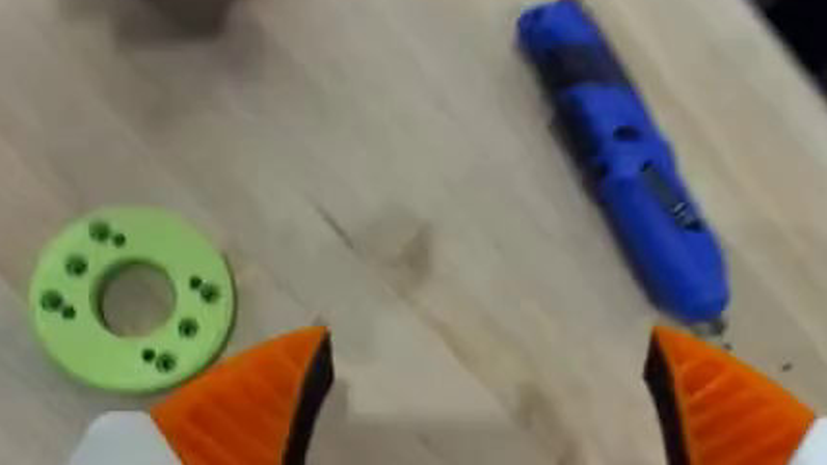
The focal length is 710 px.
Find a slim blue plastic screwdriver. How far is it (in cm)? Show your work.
Position in the image: (625, 159)
Opposite edges: (589, 187), (669, 145)
Size in pixels = √((669 − 589)² + (187 − 145)²) = 90 px
True size ≈ 4.8 cm
Depth = focal length × true size / size in pixels = 710 × 4.8 / 90 = 37.9 cm
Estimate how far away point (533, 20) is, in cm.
38.4
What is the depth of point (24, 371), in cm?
32.8
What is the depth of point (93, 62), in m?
0.349
